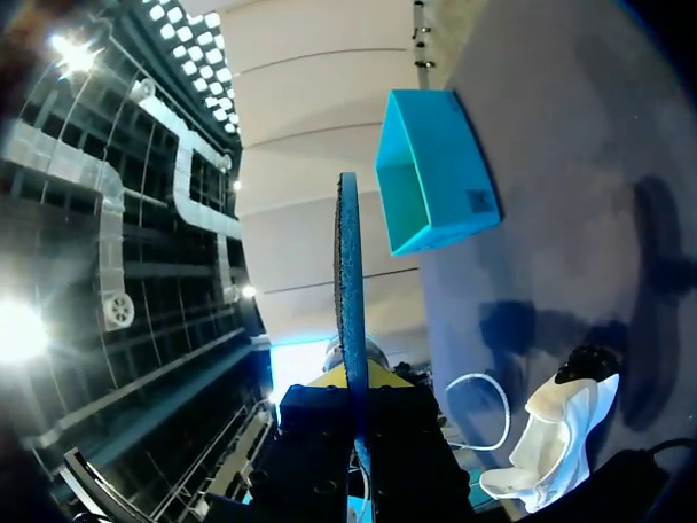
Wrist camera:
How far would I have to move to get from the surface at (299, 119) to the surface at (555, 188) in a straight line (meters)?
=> 2.2 m
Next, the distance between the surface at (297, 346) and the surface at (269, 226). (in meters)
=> 1.0 m
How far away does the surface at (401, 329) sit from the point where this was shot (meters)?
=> 2.0 m
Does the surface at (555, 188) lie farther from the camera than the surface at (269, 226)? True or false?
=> false
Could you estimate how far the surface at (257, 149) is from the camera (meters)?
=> 2.0 m
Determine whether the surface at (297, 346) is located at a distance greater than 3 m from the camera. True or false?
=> false
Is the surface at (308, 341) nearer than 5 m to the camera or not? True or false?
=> true
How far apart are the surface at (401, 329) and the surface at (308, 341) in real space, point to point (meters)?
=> 0.8 m
